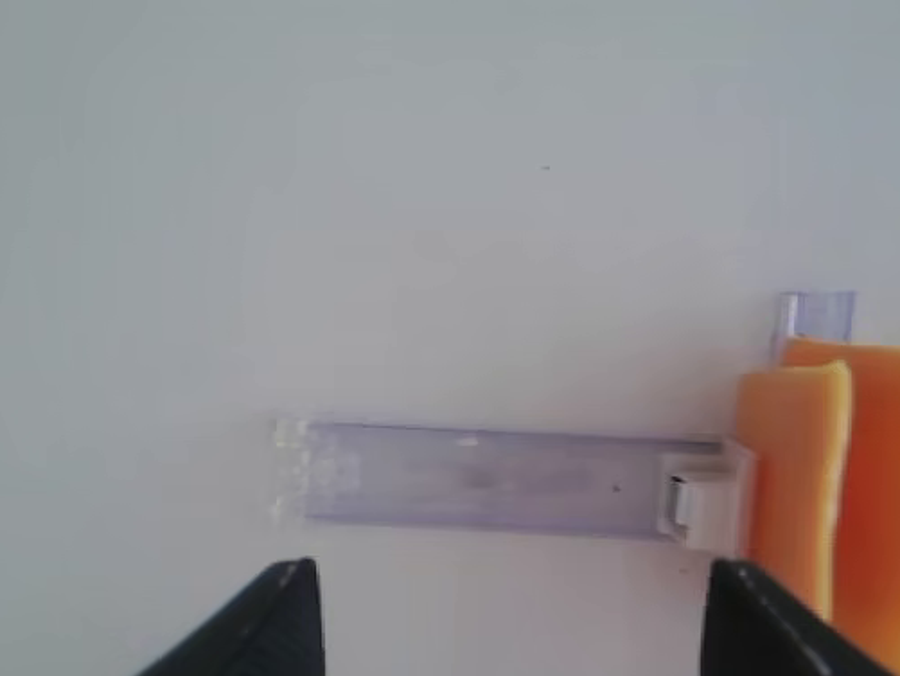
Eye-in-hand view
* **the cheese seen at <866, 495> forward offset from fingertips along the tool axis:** 9.5 cm
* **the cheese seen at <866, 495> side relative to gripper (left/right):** Right
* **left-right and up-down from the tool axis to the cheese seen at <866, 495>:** Right 9.0 cm, then down 3.5 cm
